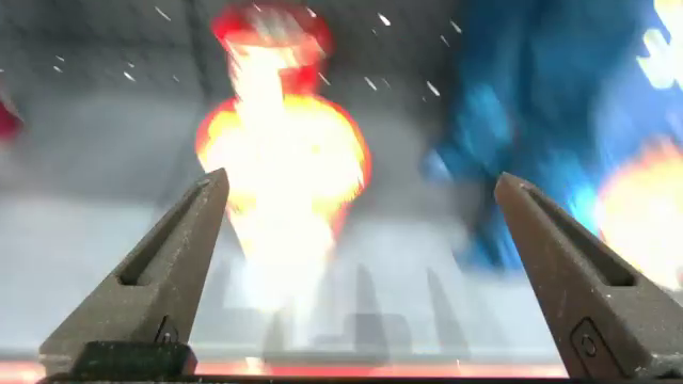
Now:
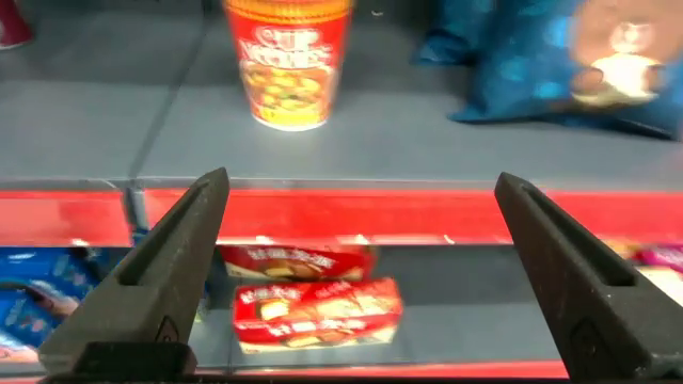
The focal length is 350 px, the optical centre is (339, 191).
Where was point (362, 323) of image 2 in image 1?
out of view
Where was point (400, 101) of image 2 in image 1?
[405, 231]
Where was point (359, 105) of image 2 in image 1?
[360, 236]
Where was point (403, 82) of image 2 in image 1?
[410, 201]
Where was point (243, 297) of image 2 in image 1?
out of view
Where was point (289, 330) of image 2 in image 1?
out of view
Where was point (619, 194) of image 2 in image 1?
hidden
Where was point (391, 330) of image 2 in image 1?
out of view
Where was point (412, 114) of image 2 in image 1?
[417, 251]
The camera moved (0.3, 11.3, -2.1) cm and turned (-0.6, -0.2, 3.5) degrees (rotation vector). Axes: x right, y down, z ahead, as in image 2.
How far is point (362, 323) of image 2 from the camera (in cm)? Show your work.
In image 1: out of view, so can't triangulate
Depth ≈ 50.4 cm
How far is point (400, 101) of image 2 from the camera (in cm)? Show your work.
In image 1: (405, 231)
Lens distortion: small
Corrected for the turn = (405, 231) rotated by (0.6, 0.2, -3.5) degrees = (408, 223)
Disparity in y = 223 − 101 = 122 px
Pixels from centre = 223 − 191 = 32 px
Depth = (focal length × move down − pixels from centre × move ahead) ÷ disparity = (350 × 11.3 − 32 × (-2.1)) ÷ 122 = (3955 − (-67.2)) ÷ 122 = 4022.2 ÷ 122 = 33.0 cm
